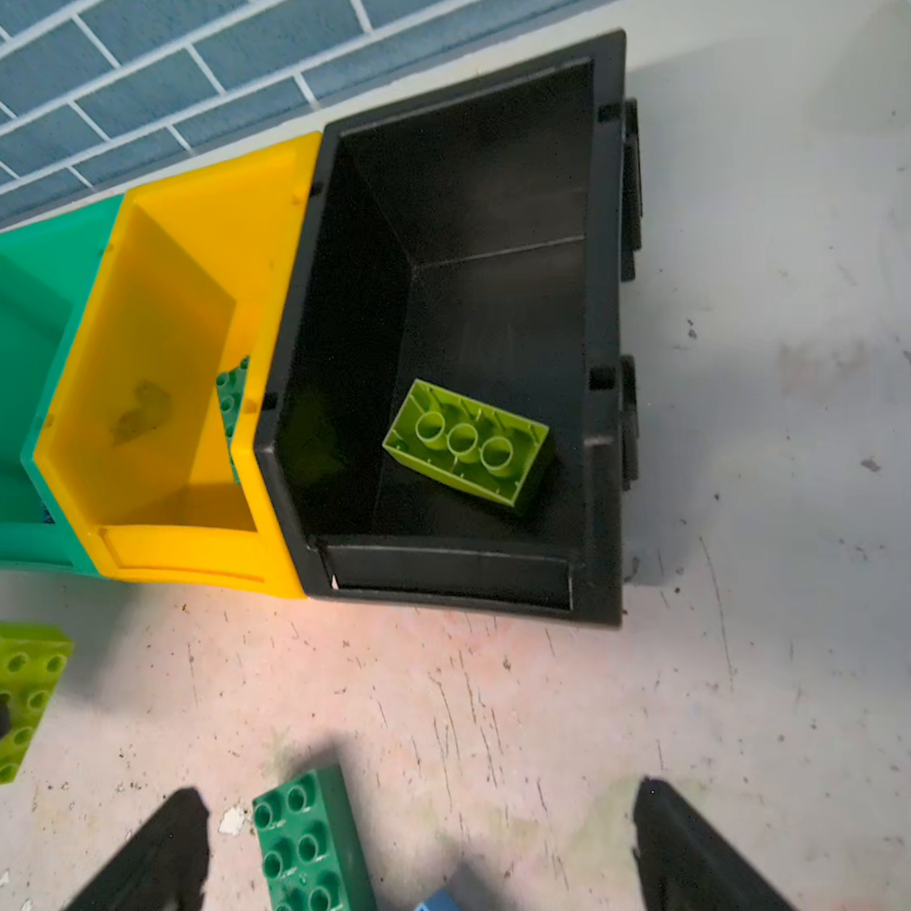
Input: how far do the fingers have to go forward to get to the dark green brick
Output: around 6.5 cm
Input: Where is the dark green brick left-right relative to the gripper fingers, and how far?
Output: left 3.6 cm
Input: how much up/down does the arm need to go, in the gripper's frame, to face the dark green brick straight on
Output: down 11.6 cm
